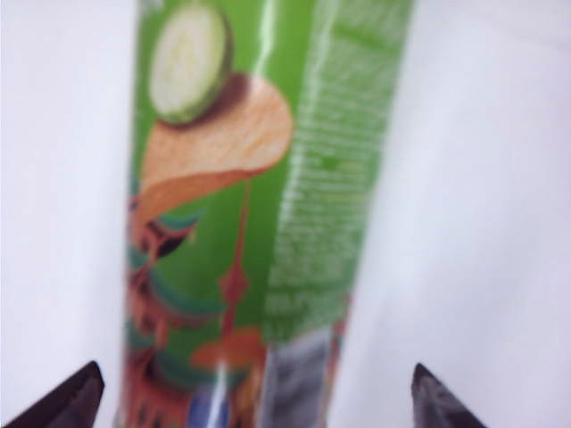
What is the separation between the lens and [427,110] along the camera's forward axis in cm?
13.9

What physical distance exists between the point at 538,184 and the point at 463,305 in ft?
0.164

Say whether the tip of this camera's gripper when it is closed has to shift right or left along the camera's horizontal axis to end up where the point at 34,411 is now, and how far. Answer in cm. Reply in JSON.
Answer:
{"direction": "left", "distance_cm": 4.1}

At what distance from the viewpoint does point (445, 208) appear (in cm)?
14.4

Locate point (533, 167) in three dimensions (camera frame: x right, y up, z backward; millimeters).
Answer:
(81, 16, -138)

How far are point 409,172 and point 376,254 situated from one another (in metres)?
0.032

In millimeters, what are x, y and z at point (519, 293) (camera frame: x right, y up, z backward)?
(81, -28, -146)

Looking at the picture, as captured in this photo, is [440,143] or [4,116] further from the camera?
[4,116]

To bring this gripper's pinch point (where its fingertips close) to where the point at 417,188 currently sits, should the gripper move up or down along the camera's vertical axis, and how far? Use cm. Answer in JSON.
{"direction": "up", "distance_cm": 4.7}

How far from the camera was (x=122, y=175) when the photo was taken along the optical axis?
159 millimetres

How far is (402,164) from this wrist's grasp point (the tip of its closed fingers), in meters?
0.088

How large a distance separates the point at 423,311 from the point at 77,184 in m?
0.144

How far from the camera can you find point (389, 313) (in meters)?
0.155

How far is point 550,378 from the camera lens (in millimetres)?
151

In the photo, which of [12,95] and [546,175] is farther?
[12,95]

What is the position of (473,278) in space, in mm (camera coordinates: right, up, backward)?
(65, -23, -148)

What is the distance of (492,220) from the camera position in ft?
0.469

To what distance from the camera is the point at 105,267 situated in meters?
0.168

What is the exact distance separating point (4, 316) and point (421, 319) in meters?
0.178

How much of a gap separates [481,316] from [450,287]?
1.6cm

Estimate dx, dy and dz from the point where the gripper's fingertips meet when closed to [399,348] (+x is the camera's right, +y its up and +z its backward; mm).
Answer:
(50, -14, -62)

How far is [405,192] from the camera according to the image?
0.477 ft

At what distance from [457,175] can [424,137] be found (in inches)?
0.69

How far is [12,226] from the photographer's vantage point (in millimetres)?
170
